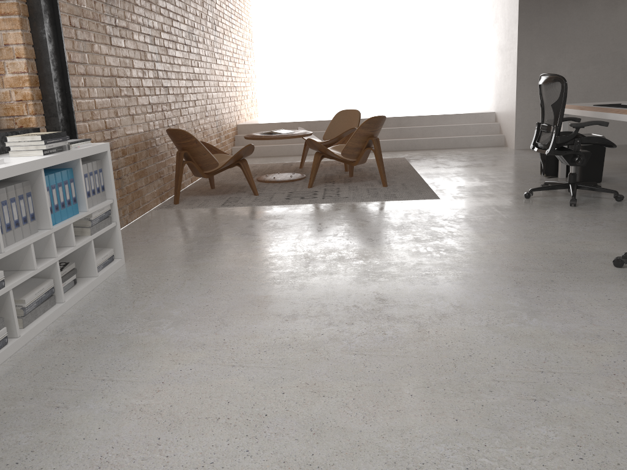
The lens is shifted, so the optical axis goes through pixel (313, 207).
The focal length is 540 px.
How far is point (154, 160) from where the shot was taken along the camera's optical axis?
535 centimetres

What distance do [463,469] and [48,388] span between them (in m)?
1.54

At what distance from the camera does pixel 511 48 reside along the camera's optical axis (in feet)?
26.8

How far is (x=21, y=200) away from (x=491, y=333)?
7.30ft

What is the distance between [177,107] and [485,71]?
6012 millimetres

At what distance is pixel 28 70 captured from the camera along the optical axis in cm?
327

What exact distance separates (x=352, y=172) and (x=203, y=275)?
348 centimetres

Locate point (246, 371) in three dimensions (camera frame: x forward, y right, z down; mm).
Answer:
(2120, -262, 640)

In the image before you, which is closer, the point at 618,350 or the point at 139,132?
the point at 618,350

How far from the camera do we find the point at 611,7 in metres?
7.72

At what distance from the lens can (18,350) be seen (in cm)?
240

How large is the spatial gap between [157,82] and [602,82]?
249 inches

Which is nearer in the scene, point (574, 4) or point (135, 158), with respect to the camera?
point (135, 158)

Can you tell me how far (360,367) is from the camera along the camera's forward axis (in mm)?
2102

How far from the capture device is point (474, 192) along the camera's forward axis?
5246 mm

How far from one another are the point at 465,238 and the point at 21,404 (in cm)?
278

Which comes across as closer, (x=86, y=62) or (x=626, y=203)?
(x=86, y=62)

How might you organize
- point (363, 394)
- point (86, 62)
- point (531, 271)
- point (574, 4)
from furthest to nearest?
1. point (574, 4)
2. point (86, 62)
3. point (531, 271)
4. point (363, 394)

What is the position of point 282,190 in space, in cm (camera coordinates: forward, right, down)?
(589, -34, -19)

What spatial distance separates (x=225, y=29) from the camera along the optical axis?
8.88 metres

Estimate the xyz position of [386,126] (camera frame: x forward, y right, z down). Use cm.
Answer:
(935, 125, -139)

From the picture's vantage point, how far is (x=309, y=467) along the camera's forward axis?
5.13 feet

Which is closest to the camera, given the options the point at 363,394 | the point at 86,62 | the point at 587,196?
the point at 363,394
